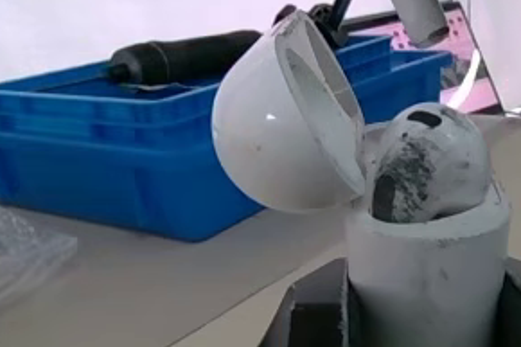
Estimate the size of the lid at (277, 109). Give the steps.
True span ≈ 1.9 cm
Endpoints: (246, 52), (329, 206)
Span in pixels = √((329 − 246)² + (206 − 52)²) = 175 px
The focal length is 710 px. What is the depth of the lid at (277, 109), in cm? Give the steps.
Depth = focal length × true span / span in pixels = 710 × 1.9 / 175 = 7.7 cm
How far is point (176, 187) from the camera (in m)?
0.396
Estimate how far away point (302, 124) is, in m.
0.073
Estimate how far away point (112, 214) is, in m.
0.435
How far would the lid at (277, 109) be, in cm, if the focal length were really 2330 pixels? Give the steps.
Depth = focal length × true span / span in pixels = 2330 × 1.9 / 175 = 25.3 cm
